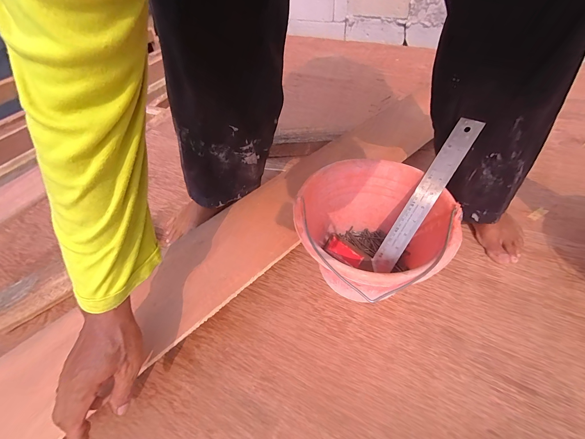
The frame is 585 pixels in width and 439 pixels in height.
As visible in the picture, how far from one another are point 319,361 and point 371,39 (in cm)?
172.3

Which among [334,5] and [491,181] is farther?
[334,5]

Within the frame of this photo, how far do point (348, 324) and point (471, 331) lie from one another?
0.194 m

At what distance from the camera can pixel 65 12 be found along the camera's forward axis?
6.40 inches

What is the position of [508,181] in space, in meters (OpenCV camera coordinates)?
(0.340, -0.060, 0.438)

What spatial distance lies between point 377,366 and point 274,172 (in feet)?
1.652

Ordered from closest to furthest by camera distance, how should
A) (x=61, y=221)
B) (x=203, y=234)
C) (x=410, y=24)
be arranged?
1. (x=61, y=221)
2. (x=203, y=234)
3. (x=410, y=24)

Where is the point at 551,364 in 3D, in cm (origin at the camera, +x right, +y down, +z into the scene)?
(37.8, 21.2, 40.7)

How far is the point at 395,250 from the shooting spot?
459 millimetres

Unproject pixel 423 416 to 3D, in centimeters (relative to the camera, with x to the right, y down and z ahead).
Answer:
(17.7, 26.6, 37.7)

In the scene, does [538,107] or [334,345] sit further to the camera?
[334,345]

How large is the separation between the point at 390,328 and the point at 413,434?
0.138m

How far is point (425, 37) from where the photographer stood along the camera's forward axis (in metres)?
1.435

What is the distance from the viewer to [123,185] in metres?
0.258

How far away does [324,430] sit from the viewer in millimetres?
374

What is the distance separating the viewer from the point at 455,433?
36.4 cm

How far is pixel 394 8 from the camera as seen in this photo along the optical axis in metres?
1.439

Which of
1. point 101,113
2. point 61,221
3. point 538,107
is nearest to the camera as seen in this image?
point 101,113

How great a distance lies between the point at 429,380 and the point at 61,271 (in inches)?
25.62

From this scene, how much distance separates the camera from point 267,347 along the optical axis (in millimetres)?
448

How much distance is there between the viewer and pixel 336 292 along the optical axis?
1.652ft

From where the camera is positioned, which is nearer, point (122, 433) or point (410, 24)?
point (122, 433)

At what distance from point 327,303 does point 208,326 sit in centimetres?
21.0
